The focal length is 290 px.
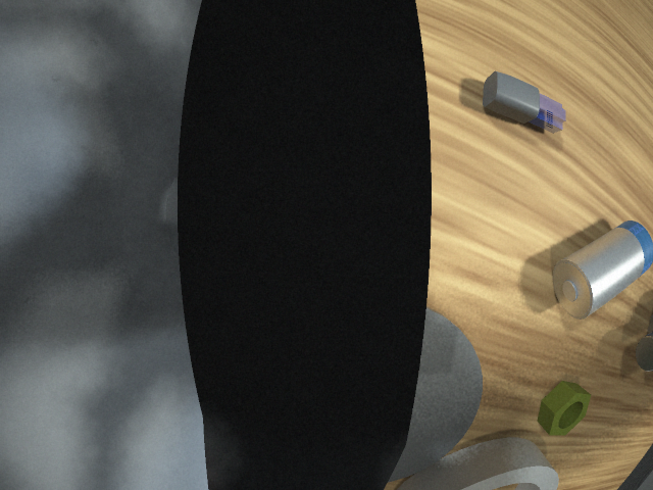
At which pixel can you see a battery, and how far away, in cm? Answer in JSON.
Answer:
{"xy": [602, 268], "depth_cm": 7.4}

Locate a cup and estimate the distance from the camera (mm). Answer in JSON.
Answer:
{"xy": [254, 238], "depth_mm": 3}

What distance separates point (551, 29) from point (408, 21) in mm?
173

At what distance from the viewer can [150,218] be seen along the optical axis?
3.65 inches

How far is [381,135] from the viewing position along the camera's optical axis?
0.3cm

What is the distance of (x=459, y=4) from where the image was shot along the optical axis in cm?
8.8

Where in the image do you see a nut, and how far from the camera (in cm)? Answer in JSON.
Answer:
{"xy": [559, 403], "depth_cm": 9.4}

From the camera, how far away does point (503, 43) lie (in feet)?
0.29

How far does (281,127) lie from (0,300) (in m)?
0.08

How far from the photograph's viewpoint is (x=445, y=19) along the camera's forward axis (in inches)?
3.55

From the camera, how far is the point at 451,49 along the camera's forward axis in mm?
92

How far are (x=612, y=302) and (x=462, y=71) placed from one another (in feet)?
0.45

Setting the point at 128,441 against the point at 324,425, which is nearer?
the point at 324,425

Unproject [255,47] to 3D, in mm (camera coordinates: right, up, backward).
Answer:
(-1, 2, -3)

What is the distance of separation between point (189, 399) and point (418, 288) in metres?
0.05

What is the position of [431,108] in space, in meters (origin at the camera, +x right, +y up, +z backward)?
(0.039, 0.050, -0.095)

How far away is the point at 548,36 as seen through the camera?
8.6 centimetres

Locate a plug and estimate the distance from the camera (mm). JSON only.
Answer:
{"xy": [521, 102], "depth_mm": 80}

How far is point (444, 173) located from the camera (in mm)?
98
